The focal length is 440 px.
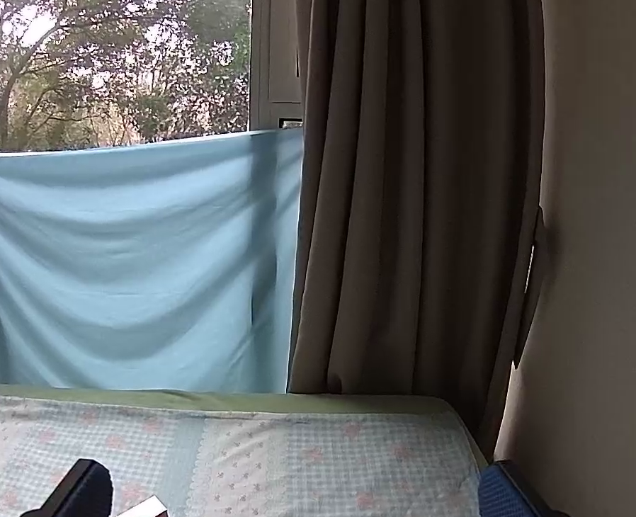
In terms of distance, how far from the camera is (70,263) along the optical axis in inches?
44.74

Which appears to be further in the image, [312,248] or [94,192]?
[94,192]

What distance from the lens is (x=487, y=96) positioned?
0.894m

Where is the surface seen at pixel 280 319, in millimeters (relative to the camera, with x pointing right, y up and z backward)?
(-107, -171, -1224)

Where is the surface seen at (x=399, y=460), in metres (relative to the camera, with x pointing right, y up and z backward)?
(0.169, -0.397, -0.791)

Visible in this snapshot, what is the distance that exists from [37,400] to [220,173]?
29.85 inches

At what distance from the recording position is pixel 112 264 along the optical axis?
45.14 inches

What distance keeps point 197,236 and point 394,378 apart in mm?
640

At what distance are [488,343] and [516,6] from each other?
83.0 cm

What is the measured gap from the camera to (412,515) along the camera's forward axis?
64.8 centimetres

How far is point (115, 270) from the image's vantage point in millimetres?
1152

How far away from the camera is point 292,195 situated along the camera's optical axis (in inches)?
44.98

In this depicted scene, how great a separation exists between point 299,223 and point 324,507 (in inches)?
23.52

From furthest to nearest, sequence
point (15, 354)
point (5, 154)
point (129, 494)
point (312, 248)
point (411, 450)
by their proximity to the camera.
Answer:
point (15, 354) > point (5, 154) > point (312, 248) > point (411, 450) > point (129, 494)

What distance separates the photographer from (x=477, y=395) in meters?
1.024

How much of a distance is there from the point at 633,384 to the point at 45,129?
1550 mm

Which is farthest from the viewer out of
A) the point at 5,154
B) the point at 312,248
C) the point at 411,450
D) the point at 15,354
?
the point at 15,354

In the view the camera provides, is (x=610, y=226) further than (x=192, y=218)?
No

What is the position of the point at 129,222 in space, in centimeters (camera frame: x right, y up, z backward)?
(-51.3, 11.4, -112.5)

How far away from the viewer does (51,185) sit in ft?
3.544

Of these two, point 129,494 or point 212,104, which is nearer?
point 129,494

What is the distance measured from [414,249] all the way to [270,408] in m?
0.494

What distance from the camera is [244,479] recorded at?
73.1 centimetres
